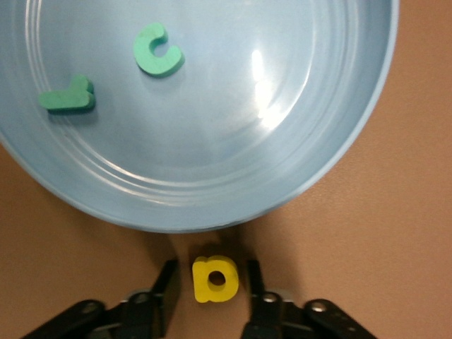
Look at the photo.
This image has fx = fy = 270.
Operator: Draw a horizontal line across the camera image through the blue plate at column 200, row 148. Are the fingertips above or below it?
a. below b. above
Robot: a. below
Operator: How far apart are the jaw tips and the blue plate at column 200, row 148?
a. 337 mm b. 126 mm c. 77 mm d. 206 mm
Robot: c. 77 mm
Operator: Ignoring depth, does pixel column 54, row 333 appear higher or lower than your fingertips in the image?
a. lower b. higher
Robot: a. lower
